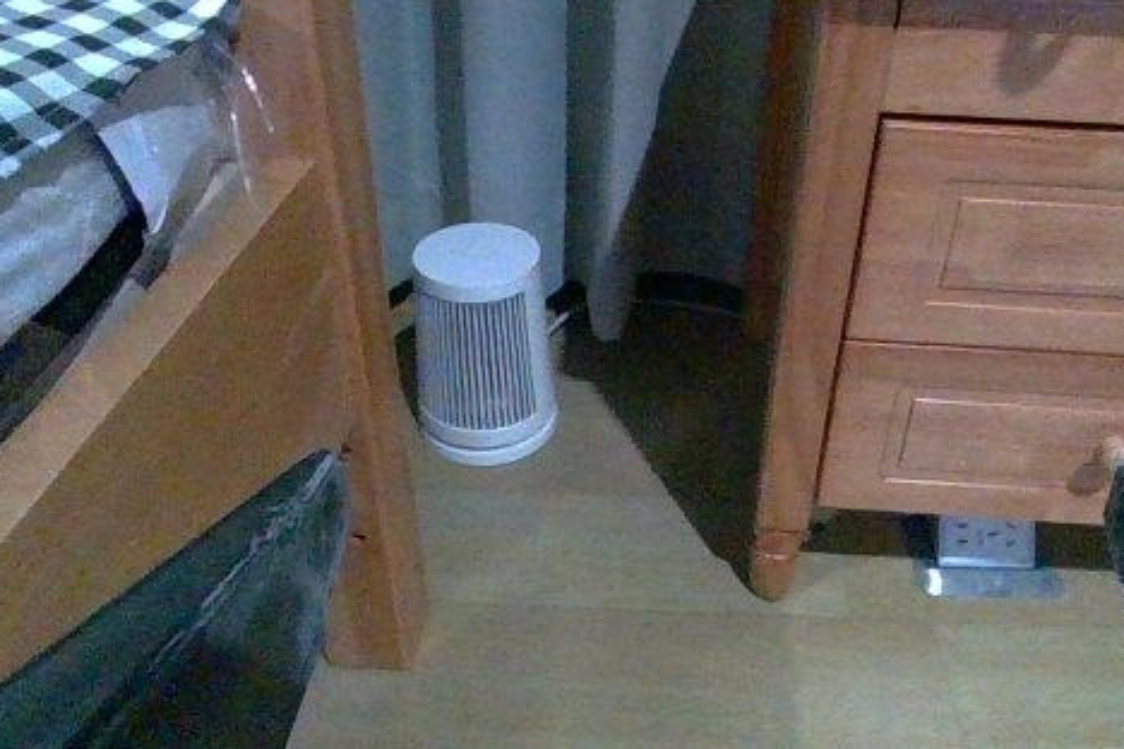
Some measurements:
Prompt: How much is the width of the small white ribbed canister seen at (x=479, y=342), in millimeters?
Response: approximately 120 millimeters

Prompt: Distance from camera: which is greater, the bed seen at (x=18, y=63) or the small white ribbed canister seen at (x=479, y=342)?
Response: the small white ribbed canister

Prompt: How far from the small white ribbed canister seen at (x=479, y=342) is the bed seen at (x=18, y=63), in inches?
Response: approximately 21.5 inches

